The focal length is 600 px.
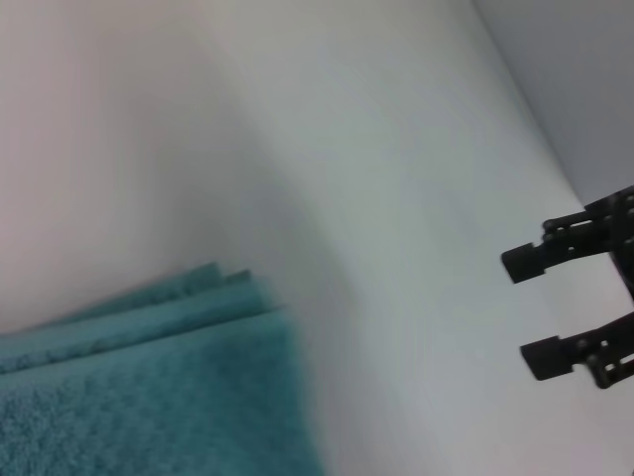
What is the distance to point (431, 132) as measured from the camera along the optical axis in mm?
320

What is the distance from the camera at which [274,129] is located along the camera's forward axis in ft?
0.851

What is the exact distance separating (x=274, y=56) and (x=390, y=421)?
16.7cm

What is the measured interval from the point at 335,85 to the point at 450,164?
0.262 ft

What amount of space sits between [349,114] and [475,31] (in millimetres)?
133

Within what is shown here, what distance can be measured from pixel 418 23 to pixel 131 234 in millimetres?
208

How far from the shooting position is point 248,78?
25.7 cm

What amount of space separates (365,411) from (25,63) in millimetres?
183

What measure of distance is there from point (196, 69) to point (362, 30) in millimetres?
101

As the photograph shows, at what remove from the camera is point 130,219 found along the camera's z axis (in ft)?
0.697

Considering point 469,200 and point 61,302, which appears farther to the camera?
point 469,200

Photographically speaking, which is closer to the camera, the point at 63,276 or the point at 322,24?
the point at 63,276

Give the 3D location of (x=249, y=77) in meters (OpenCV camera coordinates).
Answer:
(-0.028, -0.071, 0.257)

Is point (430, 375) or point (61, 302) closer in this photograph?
point (61, 302)

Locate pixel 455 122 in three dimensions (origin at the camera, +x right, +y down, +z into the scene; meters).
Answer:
(0.076, -0.067, 0.335)

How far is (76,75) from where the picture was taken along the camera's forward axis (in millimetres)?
214

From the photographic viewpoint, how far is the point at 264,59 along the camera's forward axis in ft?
0.865

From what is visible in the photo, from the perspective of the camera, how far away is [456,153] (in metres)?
0.328

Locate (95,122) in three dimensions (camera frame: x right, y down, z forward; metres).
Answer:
(-0.077, -0.043, 0.214)

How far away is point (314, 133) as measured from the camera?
272 mm

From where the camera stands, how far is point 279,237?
0.249 m
